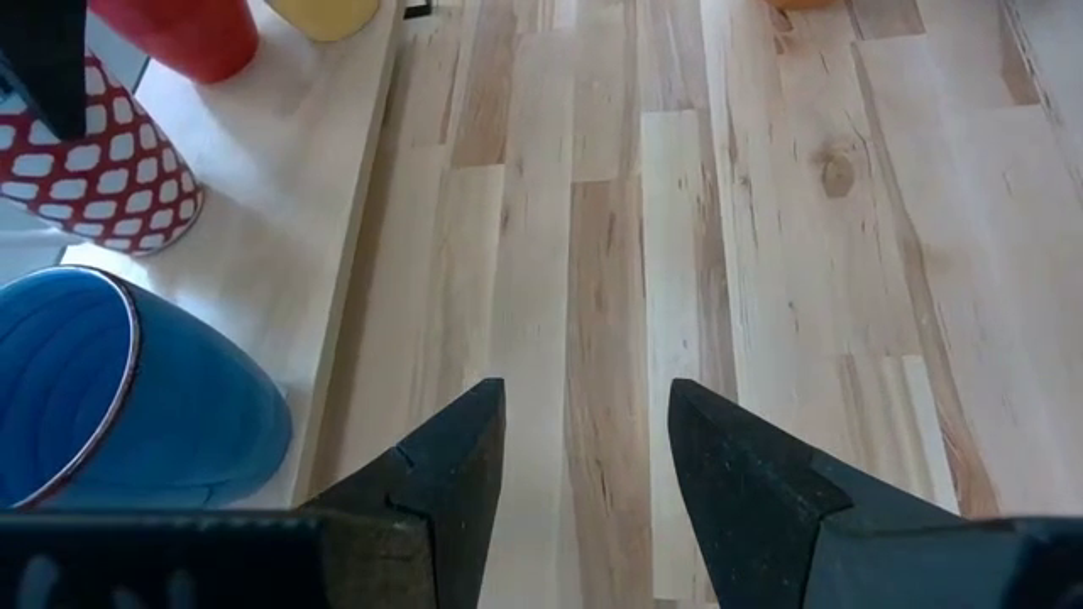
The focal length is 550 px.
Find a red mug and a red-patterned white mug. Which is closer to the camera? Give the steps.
Red mug: pixel (197, 34), depth ~ 34.0 cm
Red-patterned white mug: pixel (107, 185), depth ~ 27.9 cm
Comparison: 27.9 < 34.0
Answer: red-patterned white mug
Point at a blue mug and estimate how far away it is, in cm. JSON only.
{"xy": [144, 413], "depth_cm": 17.2}
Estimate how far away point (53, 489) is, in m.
0.16
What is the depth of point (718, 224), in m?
0.31
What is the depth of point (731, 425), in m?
0.08
